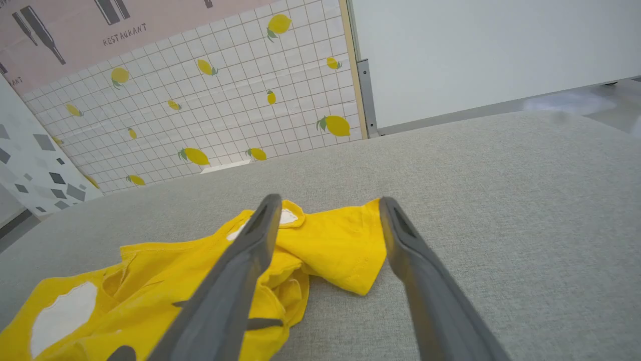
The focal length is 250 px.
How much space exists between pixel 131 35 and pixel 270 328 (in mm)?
1001

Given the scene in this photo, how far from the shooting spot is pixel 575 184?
22.2 cm

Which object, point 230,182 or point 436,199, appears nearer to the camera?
point 436,199

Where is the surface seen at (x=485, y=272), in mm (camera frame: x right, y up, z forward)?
(117, -66, 173)

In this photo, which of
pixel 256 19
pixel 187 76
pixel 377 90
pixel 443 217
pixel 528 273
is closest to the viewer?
pixel 528 273

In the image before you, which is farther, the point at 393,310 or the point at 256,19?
the point at 256,19

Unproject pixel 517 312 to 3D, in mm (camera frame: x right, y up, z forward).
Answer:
(121, -81, 147)

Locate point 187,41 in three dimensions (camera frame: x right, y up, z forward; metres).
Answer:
(-0.420, 0.433, 0.762)

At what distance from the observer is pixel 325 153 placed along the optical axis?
40.0cm

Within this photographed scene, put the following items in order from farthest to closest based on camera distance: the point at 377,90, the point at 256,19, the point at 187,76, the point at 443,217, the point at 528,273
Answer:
the point at 377,90
the point at 187,76
the point at 256,19
the point at 443,217
the point at 528,273

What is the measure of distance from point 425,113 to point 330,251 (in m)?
1.000

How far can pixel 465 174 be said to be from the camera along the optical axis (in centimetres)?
26.5

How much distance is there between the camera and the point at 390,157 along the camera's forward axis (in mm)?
335

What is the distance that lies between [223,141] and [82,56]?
52.9cm

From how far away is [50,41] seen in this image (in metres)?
0.762

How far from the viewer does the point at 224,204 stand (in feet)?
1.090

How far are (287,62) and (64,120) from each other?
928 mm

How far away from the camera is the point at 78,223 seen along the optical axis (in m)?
0.414

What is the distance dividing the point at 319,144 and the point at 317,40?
34.4 cm

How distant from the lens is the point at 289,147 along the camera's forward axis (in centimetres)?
95.3

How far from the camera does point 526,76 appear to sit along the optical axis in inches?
36.42

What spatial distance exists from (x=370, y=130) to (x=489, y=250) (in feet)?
2.950
